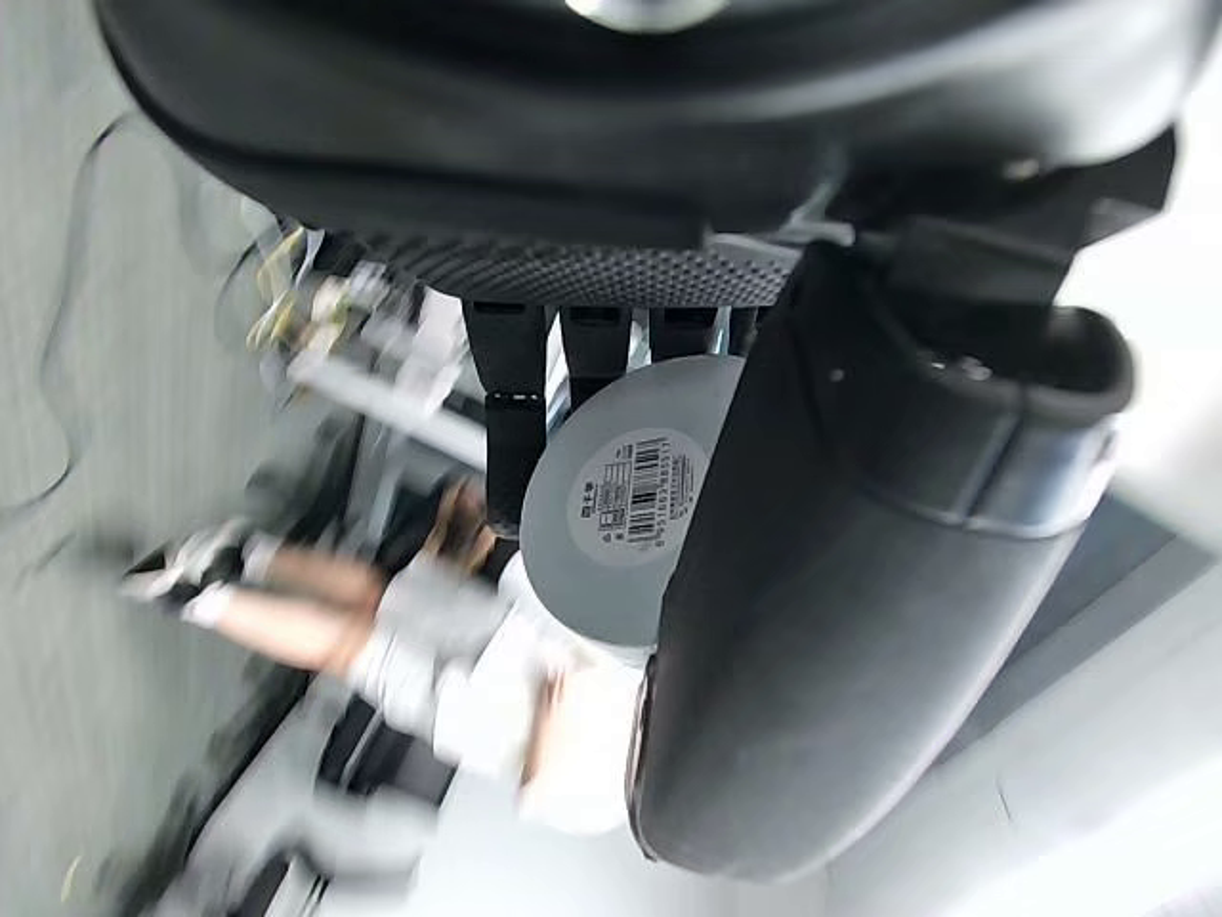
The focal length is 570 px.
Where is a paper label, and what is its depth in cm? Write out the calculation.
Position in the image: (631, 493)
Endpoints: (605, 565), (664, 428)
Size in pixels = √((664 - 605)² + (565 - 428)²) = 149 px
True size ≈ 3.0 cm
Depth = focal length · true size / size in pixels = 570 · 3.0 / 149 = 11.5 cm
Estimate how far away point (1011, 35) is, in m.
0.034
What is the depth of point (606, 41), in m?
0.036
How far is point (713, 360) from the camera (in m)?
0.115
